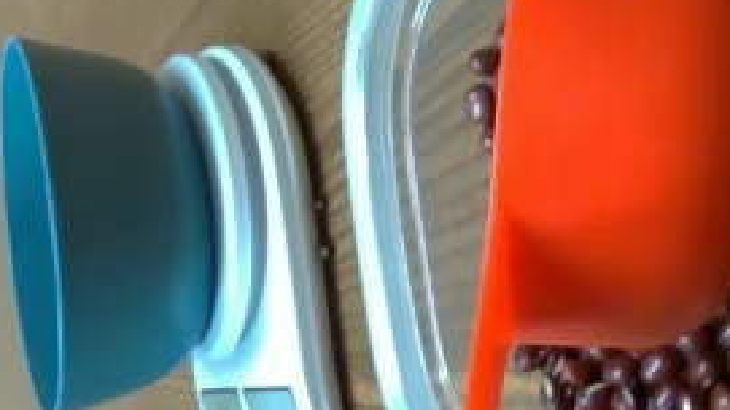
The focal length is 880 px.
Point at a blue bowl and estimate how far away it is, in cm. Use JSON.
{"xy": [106, 187], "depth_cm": 32.7}
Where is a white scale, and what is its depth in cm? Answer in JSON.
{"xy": [268, 387], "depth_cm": 37.9}
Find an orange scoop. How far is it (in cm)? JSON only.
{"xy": [639, 82], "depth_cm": 9.9}
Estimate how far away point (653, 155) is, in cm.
10.0
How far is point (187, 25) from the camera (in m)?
0.517
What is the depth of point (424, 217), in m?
0.173
